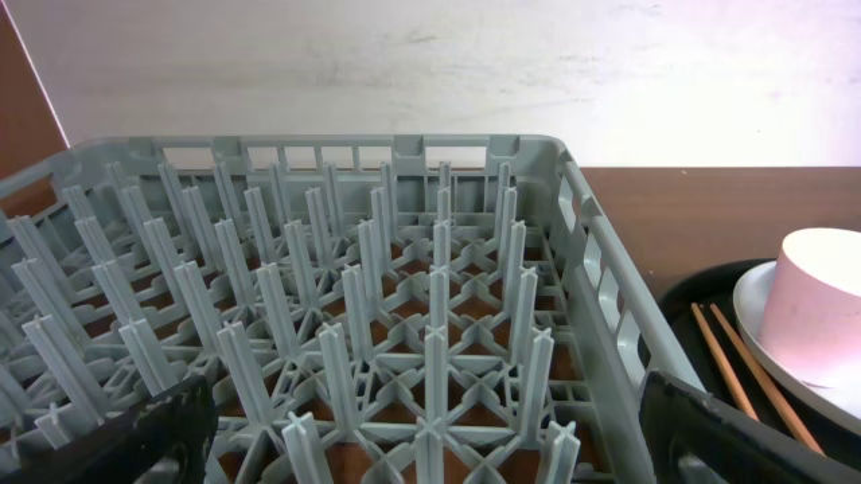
the plate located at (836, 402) L-R distance from jaws: right 26 cm
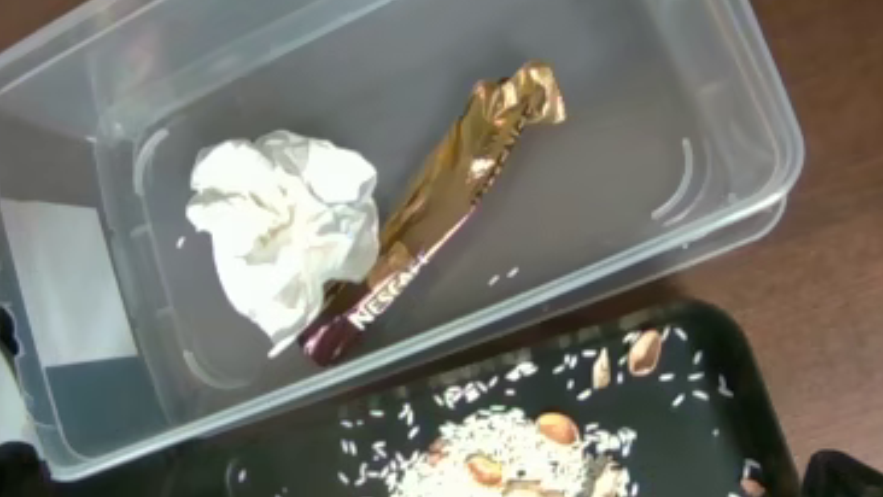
the white tissue L-R distance from jaws: left 6 cm
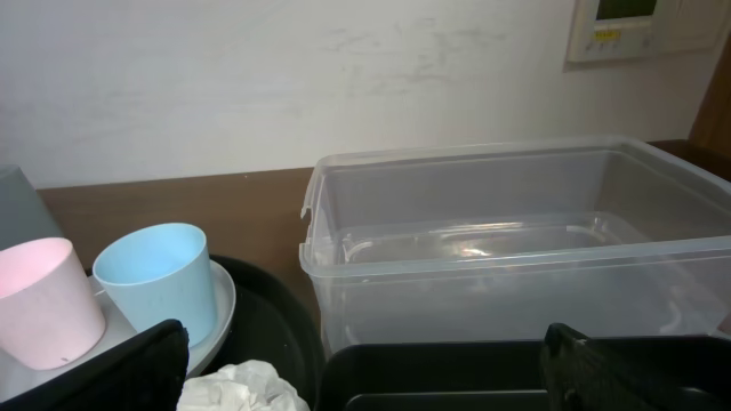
the plate located at (21, 378) L-R distance from jaws: left 26 cm
